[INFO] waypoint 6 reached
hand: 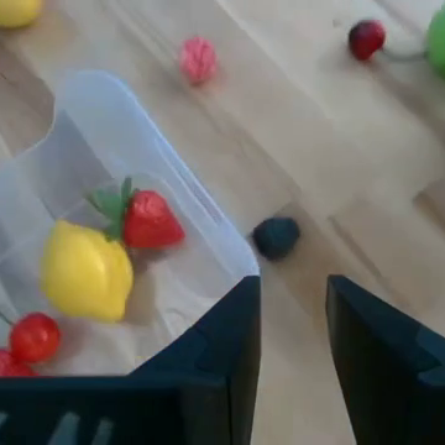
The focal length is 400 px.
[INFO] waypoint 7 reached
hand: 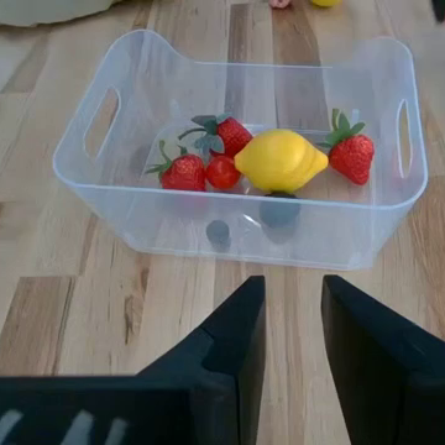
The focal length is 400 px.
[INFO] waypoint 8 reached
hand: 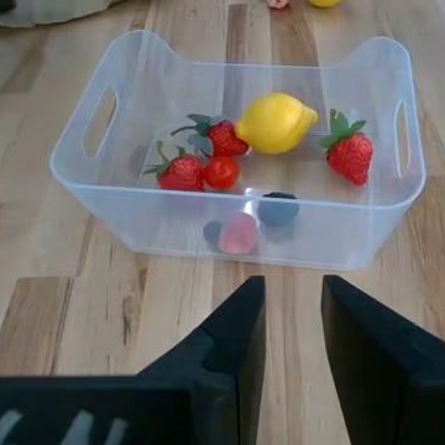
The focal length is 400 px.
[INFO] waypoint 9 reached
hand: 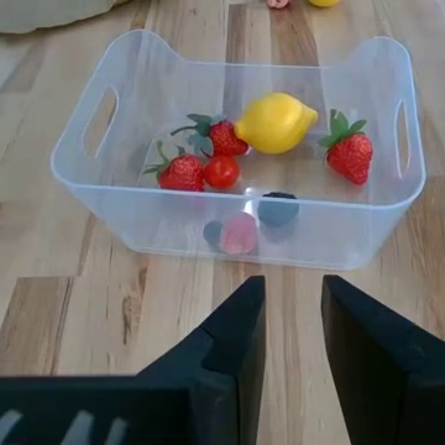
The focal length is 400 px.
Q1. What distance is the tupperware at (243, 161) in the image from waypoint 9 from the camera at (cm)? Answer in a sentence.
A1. Seen from the camera, the tupperware at (243, 161) in the image from waypoint 9 lies at a depth of 31.5cm.

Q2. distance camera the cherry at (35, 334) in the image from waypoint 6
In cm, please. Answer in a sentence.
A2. The camera sees the cherry at (35, 334) in the image from waypoint 6 at a depth of 21.1cm.

